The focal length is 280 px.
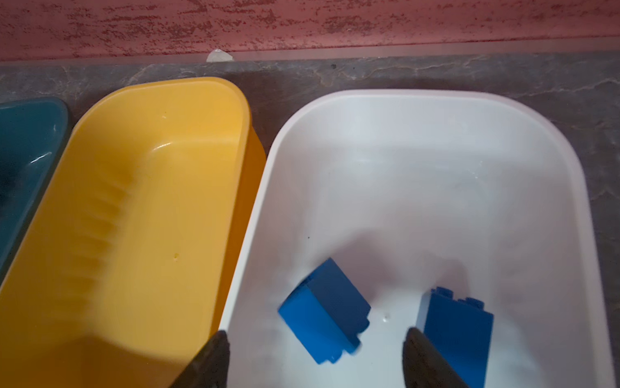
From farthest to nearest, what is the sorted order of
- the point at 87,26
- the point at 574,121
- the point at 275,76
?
1. the point at 87,26
2. the point at 275,76
3. the point at 574,121

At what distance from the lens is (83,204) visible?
0.765 ft

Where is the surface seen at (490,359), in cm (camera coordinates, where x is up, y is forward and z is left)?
(-9.1, 16.3, -10.6)

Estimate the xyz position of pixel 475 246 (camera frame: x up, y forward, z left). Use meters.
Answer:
(-0.033, 0.187, -0.112)

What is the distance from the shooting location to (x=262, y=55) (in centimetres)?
32.5

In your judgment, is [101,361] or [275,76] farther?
[275,76]

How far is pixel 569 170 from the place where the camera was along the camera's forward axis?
0.430 feet

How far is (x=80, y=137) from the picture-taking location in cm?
23.1

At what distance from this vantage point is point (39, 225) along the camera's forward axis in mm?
206

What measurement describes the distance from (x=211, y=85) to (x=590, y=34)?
0.332 m

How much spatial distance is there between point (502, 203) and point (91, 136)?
0.325m

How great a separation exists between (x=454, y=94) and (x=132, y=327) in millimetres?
280

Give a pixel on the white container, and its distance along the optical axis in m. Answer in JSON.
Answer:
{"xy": [392, 95], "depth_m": 0.170}

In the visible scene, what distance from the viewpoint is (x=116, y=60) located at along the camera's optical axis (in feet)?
1.248

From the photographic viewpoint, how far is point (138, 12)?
0.327m

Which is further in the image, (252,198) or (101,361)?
(101,361)

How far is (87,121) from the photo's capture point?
23.5 cm

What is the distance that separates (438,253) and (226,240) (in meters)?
0.140
